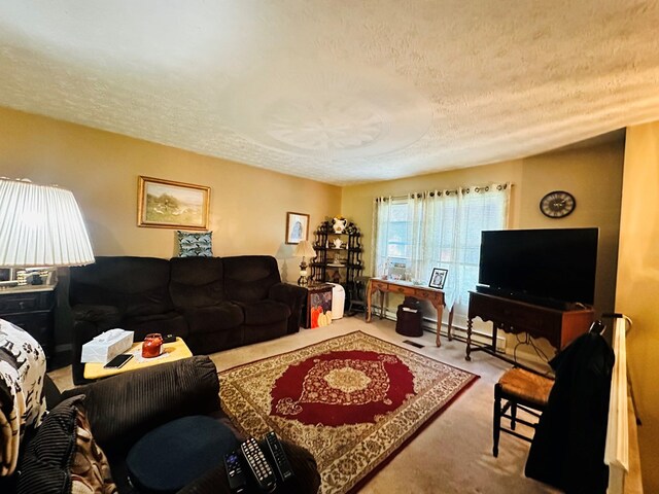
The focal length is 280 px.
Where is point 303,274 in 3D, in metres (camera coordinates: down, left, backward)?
(0.45, 0.43, -4.55)

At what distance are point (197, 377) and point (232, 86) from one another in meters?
1.87

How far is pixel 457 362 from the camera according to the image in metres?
3.00

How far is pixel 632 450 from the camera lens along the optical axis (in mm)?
1371

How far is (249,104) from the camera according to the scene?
2.19 metres

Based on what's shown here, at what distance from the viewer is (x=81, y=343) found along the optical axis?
2260 mm

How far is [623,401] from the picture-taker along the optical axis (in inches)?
34.9

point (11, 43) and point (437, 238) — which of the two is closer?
point (11, 43)

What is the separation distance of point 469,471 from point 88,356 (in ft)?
7.63

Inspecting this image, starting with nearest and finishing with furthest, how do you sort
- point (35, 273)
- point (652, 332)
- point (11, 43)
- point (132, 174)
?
point (11, 43) < point (652, 332) < point (35, 273) < point (132, 174)

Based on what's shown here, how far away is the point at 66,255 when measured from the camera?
104 cm

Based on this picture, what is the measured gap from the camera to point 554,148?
2.95 m

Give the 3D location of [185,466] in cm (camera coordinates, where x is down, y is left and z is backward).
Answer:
(77, 51, -98)

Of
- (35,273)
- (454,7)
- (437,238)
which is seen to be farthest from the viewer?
(437,238)

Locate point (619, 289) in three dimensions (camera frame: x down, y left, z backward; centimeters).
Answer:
(34, -233, -223)

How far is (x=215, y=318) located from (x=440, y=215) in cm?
323

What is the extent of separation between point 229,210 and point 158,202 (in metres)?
0.88

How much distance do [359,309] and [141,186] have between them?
12.3ft

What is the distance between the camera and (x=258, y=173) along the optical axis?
4266mm

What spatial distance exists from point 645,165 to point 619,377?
202 cm

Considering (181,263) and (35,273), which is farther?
(181,263)

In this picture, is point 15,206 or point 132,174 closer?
point 15,206

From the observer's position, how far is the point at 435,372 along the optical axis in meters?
2.74
